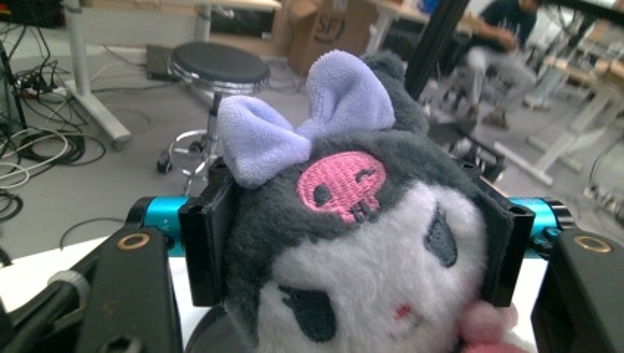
Distance between the seated person at 509,50 and the spot at 280,205 please
Measure in mm. Reply in plain English.
Answer:
Approximately 3609 millimeters.
From this vantage point, how far off is the seated person at 509,50? Measure in mm. Reply in plain English.
Answer:
Somewhere near 2949 millimeters.
How far away from the viewer does the spot at 559,216 sit? Measure in mm. Reply in plain English.
Answer:
Looks like 83 millimeters.
Compute the norm of the vector from the spot at 331,244 to the spot at 72,94. Measure in mm. Reply in plain English.
Answer:
My estimate is 1738 millimeters.
depth from camera for the spot at 331,244
Measure in mm. Reply in plain English.
Answer:
Maybe 73 millimeters.
Quick one: the spot at 378,309 nearer the lens than the spot at 72,94? Yes or no?
Answer:
yes
Measure the spot at 270,172 to the spot at 378,309, straight line. Measure in mm. Reply in plain English.
Answer:
Approximately 43 millimeters.
Using depth, how far is the spot at 559,216 from the spot at 271,33? Measure in mm. Reply in plain English.
Answer:
Close to 2853 millimeters.
